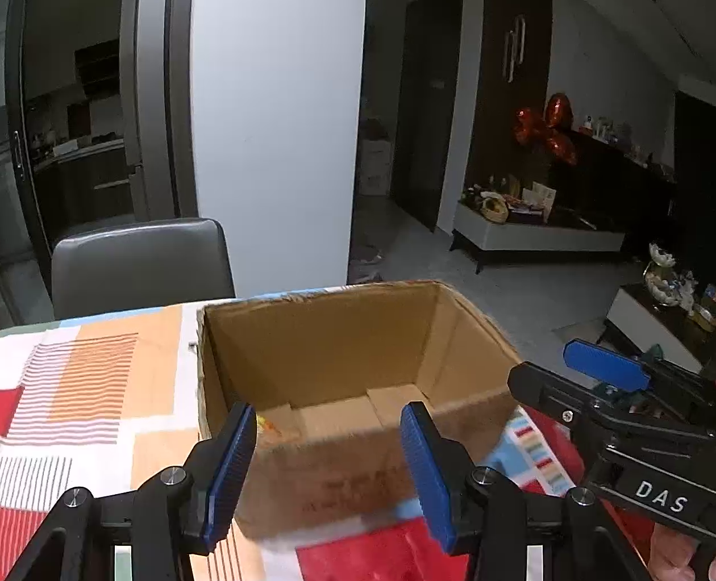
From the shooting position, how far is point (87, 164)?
2262mm

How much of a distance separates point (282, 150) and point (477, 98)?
1600 mm

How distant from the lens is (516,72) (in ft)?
6.28

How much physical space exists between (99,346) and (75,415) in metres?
0.13

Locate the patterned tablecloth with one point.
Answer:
[49, 418]

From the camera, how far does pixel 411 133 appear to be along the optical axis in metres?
3.00

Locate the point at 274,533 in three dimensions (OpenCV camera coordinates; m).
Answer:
(-0.066, 0.202, 0.234)

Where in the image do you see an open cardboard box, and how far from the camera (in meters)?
(333, 344), 0.332 meters

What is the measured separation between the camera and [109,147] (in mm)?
2256

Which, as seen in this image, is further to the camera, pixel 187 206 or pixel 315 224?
pixel 315 224

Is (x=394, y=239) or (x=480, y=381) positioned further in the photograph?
(x=394, y=239)

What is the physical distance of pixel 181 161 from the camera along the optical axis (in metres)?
1.04

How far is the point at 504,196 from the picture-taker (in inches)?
87.43

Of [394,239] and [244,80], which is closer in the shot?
[244,80]

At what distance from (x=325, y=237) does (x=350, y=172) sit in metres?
0.28

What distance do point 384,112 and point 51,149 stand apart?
10.565 ft

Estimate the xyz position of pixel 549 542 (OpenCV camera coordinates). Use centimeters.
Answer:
(4.9, 6.0, 5.9)

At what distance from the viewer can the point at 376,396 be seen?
383mm

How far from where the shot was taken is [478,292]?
6.816 ft
